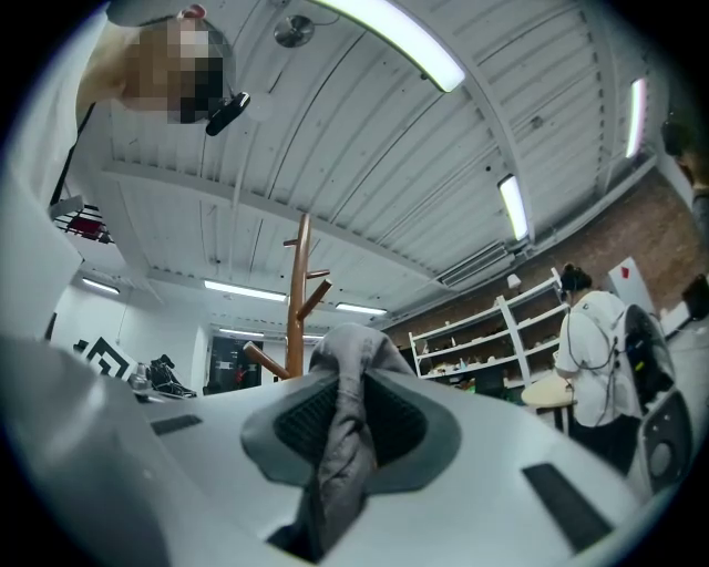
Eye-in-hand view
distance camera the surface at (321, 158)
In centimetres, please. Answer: 121.7 centimetres
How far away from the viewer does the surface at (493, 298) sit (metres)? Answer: 2.666 metres
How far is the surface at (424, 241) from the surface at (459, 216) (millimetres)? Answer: 588 millimetres
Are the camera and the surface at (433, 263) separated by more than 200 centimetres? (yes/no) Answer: yes
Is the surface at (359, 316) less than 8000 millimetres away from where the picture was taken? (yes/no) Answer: yes
